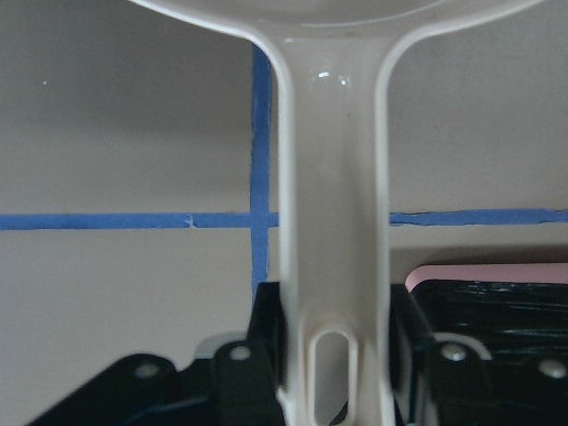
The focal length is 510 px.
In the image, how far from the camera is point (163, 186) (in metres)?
0.271

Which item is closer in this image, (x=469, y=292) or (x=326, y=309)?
(x=326, y=309)

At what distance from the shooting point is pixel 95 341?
0.303m

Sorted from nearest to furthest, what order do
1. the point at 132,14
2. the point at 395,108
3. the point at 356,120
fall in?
the point at 356,120, the point at 132,14, the point at 395,108

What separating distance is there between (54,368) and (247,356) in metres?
0.247

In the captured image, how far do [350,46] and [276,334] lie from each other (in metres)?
0.082

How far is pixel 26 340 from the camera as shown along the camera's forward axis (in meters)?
0.300

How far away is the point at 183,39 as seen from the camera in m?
0.244

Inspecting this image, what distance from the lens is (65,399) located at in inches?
3.69

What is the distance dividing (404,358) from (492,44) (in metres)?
0.194

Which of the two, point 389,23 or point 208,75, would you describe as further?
point 208,75

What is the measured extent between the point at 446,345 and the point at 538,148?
20.7cm

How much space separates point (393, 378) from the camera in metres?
0.135

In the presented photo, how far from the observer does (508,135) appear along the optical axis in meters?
0.274

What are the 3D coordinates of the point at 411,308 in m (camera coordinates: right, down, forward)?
(0.034, 0.025, 0.134)

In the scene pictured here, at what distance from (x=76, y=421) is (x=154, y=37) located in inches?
7.74

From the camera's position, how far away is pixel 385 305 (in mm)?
138

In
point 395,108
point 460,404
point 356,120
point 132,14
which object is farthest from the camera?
point 395,108

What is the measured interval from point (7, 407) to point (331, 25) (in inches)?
11.97

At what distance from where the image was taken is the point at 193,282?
293mm

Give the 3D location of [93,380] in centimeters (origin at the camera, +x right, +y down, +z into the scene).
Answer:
(-3.7, 3.2, 9.9)

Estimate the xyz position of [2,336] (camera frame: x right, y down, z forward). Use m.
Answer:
(-0.163, 0.071, 0.298)

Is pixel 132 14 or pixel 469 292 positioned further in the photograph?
pixel 469 292
